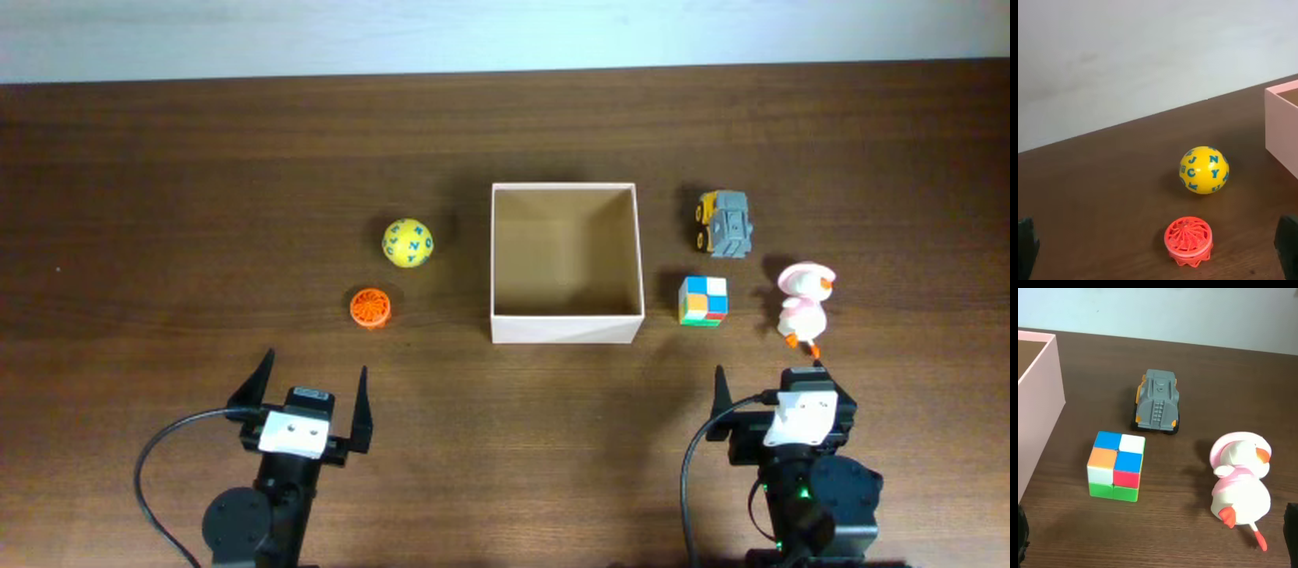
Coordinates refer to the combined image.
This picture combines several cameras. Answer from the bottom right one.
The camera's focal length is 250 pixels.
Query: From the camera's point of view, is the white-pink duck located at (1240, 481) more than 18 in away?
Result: nope
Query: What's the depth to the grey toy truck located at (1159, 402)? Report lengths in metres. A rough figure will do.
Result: roughly 0.30 m
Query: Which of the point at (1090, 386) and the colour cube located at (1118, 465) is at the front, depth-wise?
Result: the colour cube located at (1118, 465)
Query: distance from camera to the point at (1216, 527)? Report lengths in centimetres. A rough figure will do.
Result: roughly 26 cm
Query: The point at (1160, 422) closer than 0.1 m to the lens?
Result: nope
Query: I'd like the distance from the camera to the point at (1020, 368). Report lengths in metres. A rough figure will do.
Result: roughly 0.33 m
